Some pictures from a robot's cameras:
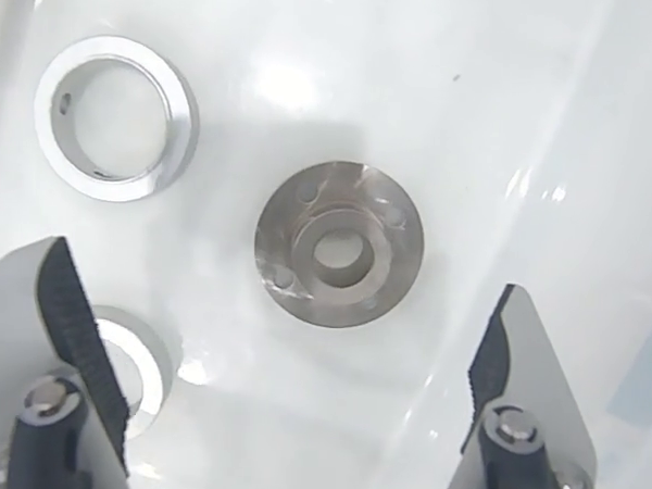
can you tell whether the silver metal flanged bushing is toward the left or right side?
left

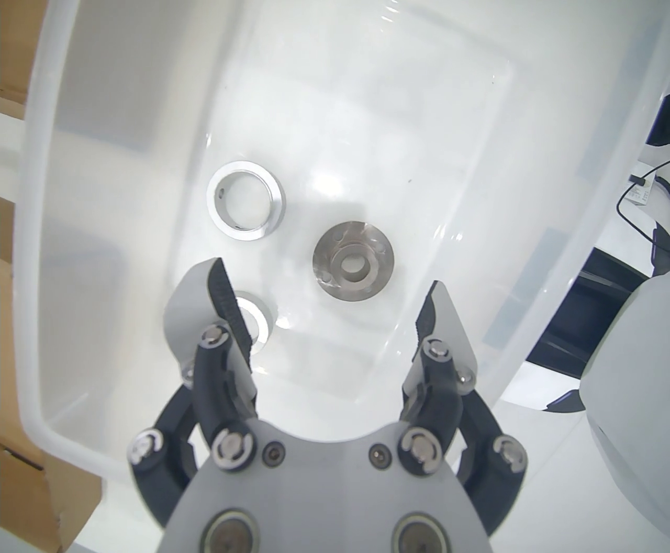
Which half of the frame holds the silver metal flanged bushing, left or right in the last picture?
left

